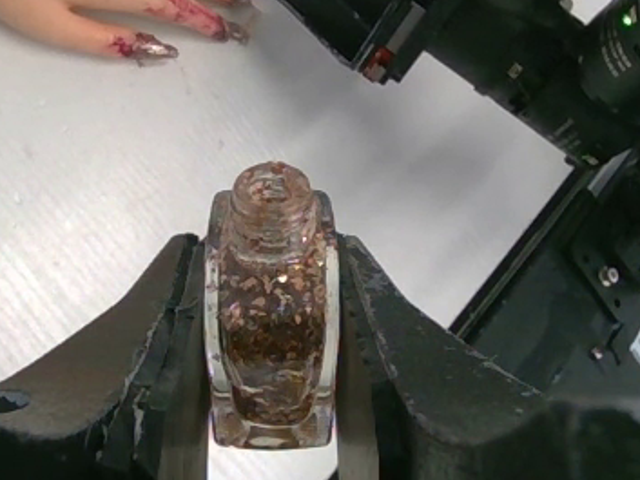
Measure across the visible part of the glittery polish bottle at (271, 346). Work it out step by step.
Real span ≈ 4.7 cm
Opposite edges: (271, 163), (271, 448)
Apparent span = 448 − 163 = 285 px
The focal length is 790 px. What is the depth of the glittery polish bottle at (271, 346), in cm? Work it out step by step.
Distance = focal length × real span / apparent span = 790 × 4.7 / 285 = 13.0 cm
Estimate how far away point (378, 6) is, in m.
0.394
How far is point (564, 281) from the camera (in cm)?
53.3
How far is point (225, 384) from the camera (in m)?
0.122
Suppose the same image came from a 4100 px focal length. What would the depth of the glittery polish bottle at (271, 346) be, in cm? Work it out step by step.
Distance = focal length × real span / apparent span = 4100 × 4.7 / 285 = 67.6 cm
